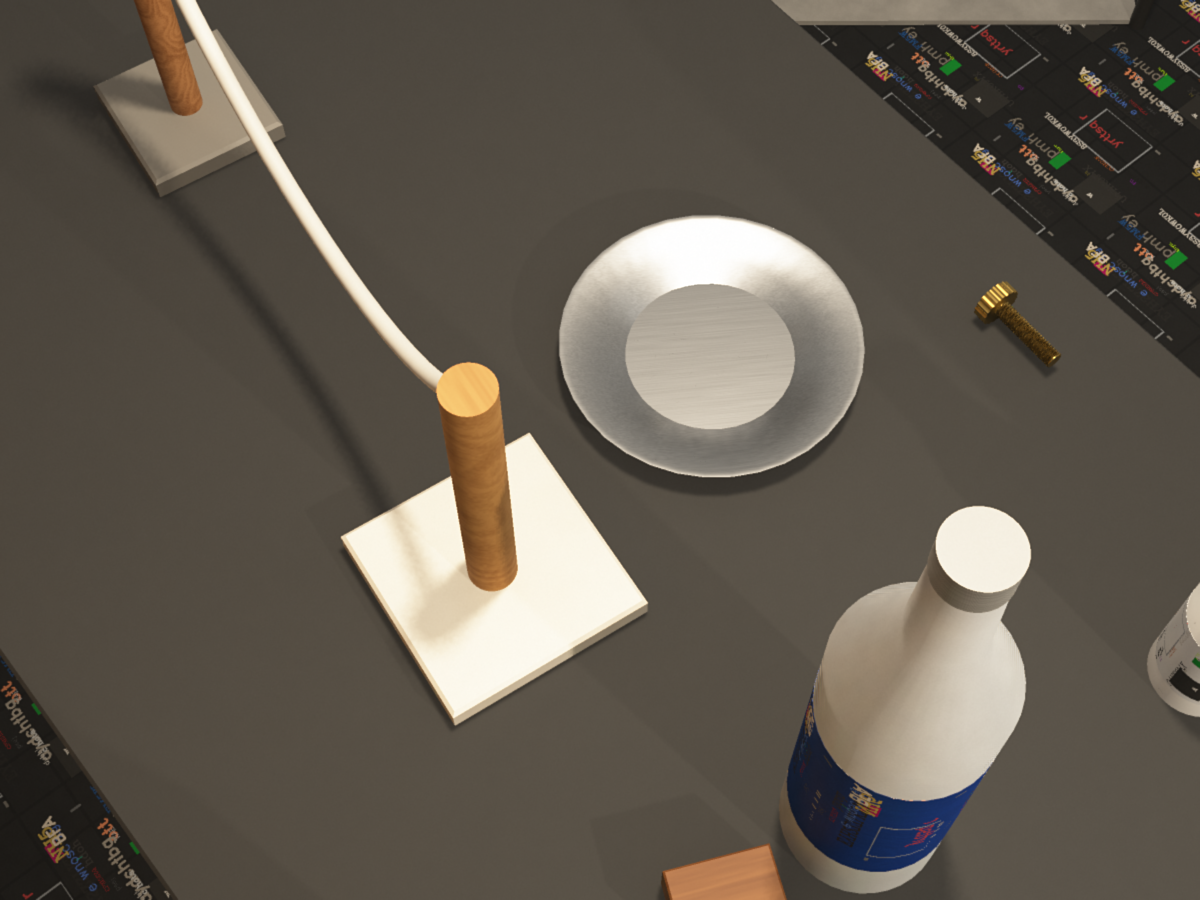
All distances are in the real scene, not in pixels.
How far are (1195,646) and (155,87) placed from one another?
0.64m

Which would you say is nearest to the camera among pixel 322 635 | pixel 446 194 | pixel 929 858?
pixel 929 858

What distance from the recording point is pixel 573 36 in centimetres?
104.0

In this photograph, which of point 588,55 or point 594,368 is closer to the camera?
point 594,368

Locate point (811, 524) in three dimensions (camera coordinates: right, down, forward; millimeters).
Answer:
(108, 38, 891)

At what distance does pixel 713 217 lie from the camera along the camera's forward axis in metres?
0.96

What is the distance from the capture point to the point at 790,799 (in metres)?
0.78

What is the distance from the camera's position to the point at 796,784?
0.76m

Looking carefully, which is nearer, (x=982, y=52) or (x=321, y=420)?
(x=321, y=420)

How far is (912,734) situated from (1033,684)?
0.24m

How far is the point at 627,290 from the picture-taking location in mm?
945

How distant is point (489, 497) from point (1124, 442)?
35.5 centimetres

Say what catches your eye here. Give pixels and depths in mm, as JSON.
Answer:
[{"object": "bottle", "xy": [908, 710], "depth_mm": 623}]

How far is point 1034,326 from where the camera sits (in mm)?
946

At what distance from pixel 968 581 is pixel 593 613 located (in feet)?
1.07

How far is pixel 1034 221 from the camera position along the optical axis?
195.7cm

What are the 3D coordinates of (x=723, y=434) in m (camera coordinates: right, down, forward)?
(0.064, -0.008, 0.908)

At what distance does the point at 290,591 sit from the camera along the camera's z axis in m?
0.88
